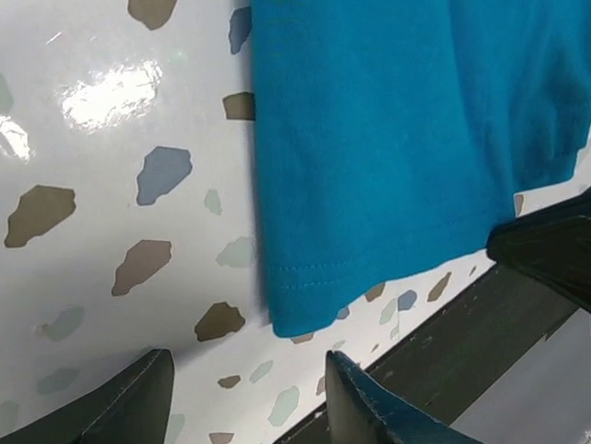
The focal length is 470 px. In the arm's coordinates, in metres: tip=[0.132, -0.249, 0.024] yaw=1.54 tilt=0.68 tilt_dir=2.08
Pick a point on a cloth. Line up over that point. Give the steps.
Cloth: pixel (412, 108)
Where the gripper would land: (218, 330)
Offset right in the image ≈ 0.073 m
Offset up in the image ≈ 0.069 m
Image right, in the arm's axes = (cos(yaw), sin(yaw)) = (cos(1.54), sin(1.54)) = (0.031, 1.000)
Image up, in the arm's axes = (-sin(yaw), cos(yaw)) = (-1.000, 0.031)
Move = offset right * image right + offset up * image up = 0.073 * (0.031, 1.000) + 0.069 * (-1.000, 0.031) = (-0.067, 0.075) m
Target = tip + move = (0.132, -0.249) + (-0.067, 0.075) = (0.065, -0.174) m
Distance to move = sqrt((-0.067)^2 + 0.075^2) = 0.101 m
Already lined up (within 0.02 m)? 0.101 >= 0.02, so no
